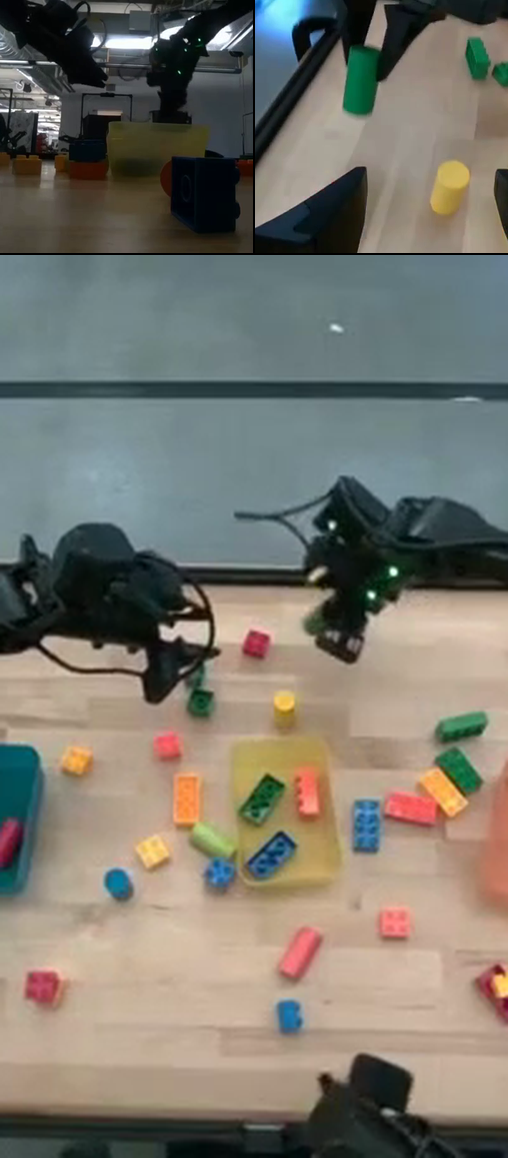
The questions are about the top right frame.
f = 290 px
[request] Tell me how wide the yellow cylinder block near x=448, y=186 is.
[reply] Roughly 2.7 centimetres
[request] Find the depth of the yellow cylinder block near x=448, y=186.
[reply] Roughly 25.7 centimetres
